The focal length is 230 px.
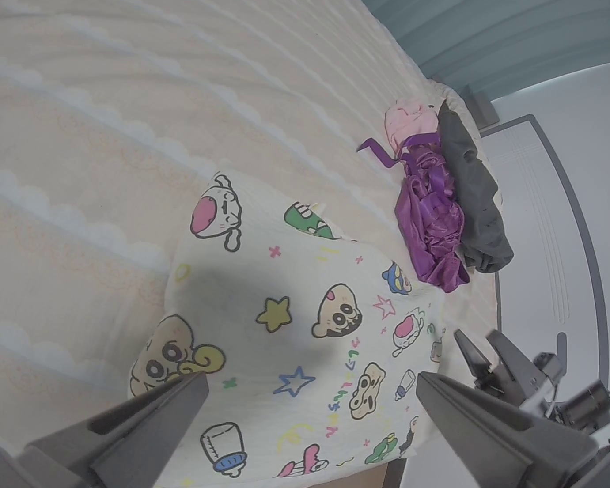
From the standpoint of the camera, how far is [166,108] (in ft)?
0.50

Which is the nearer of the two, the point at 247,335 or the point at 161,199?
the point at 247,335

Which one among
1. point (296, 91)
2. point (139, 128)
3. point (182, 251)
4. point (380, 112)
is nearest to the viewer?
point (182, 251)

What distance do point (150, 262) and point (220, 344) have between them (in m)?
0.07

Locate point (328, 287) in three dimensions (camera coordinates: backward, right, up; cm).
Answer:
(-16.5, 1.7, -3.2)

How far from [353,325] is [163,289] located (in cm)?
13.8

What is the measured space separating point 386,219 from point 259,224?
216 millimetres

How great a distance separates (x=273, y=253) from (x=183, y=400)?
0.308ft

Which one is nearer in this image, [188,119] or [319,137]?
[188,119]

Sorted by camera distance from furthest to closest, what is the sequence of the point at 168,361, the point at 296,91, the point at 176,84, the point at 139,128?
1. the point at 296,91
2. the point at 176,84
3. the point at 139,128
4. the point at 168,361

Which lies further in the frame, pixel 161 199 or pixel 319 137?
pixel 319 137

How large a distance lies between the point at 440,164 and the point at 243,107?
346mm

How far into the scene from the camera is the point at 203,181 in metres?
0.16

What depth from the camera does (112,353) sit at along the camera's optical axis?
9.9 cm

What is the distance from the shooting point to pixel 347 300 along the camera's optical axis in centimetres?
17.4

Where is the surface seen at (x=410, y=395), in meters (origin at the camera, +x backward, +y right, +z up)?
(-0.196, 0.112, -0.158)

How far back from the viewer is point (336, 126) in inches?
11.18

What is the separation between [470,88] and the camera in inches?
47.01

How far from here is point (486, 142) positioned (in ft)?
3.52

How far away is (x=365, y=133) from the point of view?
1.076ft

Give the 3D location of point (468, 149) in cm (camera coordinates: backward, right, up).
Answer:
(-36.0, 30.4, 18.4)

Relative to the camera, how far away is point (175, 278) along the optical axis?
106mm

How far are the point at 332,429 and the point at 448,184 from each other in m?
0.43
